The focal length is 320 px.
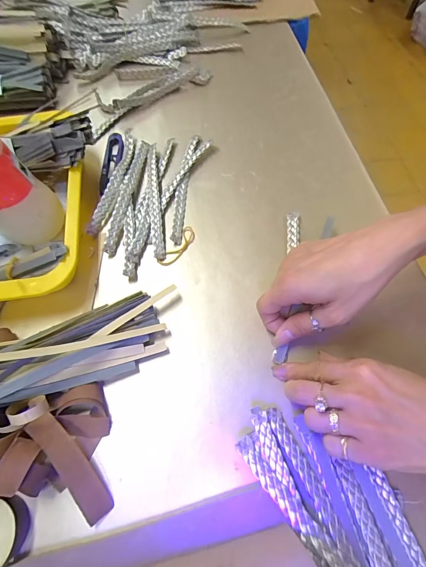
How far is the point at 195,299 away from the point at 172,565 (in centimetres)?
20.5

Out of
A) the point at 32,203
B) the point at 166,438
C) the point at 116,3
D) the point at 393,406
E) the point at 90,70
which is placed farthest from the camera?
the point at 116,3

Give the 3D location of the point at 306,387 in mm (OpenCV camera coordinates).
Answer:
(70, 78, 236)

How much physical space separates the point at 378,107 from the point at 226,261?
5.902 feet

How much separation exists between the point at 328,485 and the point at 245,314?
0.502ft

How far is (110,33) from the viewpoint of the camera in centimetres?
48.6

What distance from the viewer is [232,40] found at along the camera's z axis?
1.721 feet

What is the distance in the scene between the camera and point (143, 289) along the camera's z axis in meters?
0.333

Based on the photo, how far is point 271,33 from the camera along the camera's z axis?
0.540 meters

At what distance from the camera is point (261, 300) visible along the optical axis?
283mm

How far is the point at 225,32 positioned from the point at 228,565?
2.280ft

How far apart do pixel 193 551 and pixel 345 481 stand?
121mm

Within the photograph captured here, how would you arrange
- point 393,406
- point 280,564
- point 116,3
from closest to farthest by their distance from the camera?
point 280,564, point 393,406, point 116,3

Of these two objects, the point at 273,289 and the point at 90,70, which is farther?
the point at 90,70

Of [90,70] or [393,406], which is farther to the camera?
[90,70]

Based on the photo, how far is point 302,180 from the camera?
0.390 meters

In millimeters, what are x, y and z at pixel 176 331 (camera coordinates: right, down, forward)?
(-36, 47, 307)

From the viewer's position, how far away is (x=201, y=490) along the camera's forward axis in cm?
24.3

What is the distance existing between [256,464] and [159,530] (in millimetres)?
84

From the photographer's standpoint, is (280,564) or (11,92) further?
(11,92)

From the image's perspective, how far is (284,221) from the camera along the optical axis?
36.3 cm

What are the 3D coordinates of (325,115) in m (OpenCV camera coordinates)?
(0.156, -0.232, 0.435)

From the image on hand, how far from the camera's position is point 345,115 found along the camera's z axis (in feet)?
5.545
